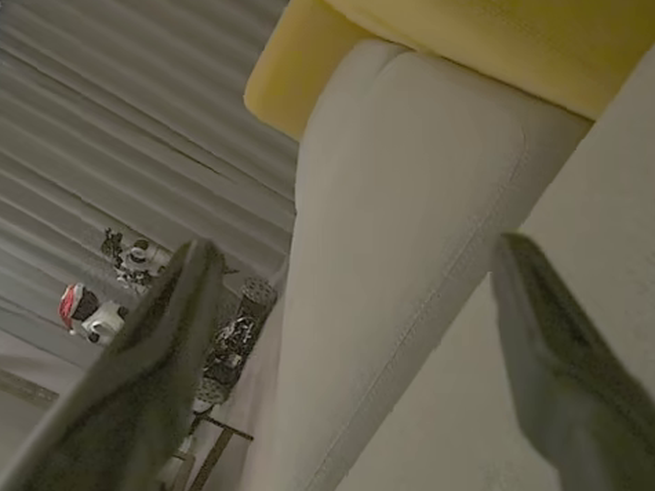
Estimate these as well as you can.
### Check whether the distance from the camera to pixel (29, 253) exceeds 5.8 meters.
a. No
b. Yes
a.

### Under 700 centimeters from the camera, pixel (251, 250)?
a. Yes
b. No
a.

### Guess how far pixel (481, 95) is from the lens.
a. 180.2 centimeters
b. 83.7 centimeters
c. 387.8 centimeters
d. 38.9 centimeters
b.

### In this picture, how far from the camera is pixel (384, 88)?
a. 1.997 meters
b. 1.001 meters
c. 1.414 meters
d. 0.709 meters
c.

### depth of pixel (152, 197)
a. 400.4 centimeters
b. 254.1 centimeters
a.

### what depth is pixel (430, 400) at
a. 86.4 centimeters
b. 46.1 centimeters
b.

